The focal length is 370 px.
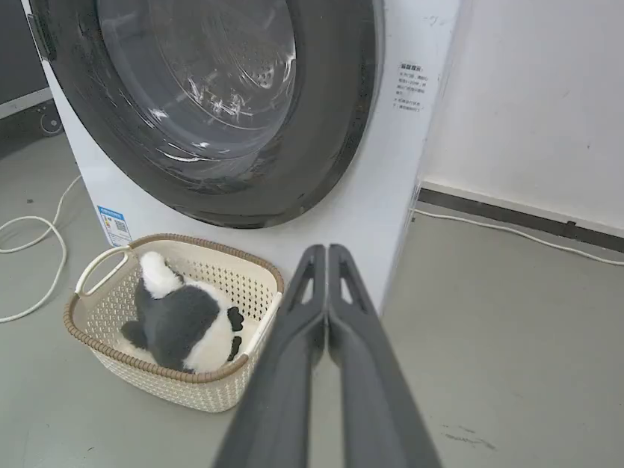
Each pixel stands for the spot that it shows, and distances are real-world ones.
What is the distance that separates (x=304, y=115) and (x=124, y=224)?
504 millimetres

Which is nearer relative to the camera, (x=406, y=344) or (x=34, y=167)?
(x=406, y=344)

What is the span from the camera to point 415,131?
40.5 centimetres

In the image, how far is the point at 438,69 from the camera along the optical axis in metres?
0.362

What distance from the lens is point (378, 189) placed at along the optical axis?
0.465 meters

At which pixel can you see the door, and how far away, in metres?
(335,118), 0.390 metres

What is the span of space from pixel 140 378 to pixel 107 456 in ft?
0.403

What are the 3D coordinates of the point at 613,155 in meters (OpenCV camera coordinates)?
(0.676, -0.175, 0.794)

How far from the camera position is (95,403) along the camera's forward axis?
0.575 meters

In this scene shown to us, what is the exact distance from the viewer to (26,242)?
85.8cm

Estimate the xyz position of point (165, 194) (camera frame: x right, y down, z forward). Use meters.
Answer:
(-0.225, -0.061, 0.567)

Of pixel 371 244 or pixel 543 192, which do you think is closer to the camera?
pixel 371 244

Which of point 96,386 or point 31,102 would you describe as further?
point 31,102

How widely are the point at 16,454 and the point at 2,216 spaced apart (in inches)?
26.32

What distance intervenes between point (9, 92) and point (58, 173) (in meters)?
0.276

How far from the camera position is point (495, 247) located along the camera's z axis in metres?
0.914

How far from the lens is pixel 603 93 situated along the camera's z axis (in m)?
0.739

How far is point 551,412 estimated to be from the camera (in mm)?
594
